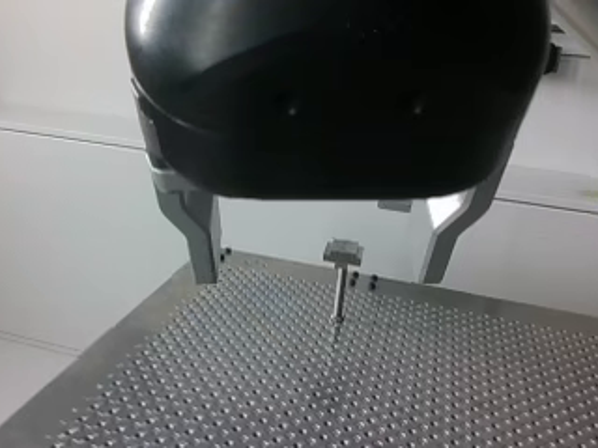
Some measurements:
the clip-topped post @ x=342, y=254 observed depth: 26.4 in
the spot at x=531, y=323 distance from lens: 31.0 in
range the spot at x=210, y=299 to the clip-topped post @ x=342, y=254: 8.2 in
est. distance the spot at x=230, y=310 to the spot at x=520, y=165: 40.6 in
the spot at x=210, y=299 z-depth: 30.2 in
